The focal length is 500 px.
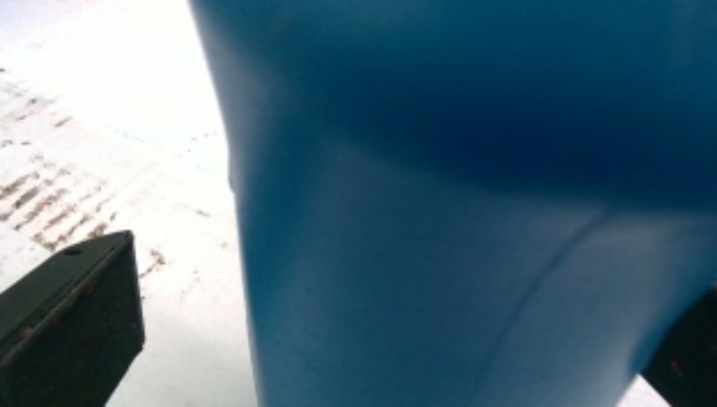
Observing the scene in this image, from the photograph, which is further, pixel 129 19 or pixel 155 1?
pixel 155 1

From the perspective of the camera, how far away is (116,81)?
0.994 feet

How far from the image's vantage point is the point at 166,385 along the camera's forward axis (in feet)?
0.55

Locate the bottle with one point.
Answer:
(483, 244)

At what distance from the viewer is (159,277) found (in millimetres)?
199

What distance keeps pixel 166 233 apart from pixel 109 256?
0.476ft

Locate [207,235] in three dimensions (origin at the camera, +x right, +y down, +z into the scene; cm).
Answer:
(-6.7, 1.4, 21.8)

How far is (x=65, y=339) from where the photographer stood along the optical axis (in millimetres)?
66

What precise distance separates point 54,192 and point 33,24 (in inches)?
7.69

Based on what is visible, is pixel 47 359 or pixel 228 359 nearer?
pixel 47 359

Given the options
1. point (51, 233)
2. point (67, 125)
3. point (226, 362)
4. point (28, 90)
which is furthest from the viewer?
point (28, 90)

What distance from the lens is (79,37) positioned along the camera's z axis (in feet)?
1.11

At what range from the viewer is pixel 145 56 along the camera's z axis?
0.33m

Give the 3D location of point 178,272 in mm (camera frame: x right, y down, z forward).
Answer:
(-75, 29, 202)

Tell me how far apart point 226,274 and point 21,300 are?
13.9cm

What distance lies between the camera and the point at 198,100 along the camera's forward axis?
0.29 meters

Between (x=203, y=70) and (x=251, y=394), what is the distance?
22.5 cm

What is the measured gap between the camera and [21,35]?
0.34m
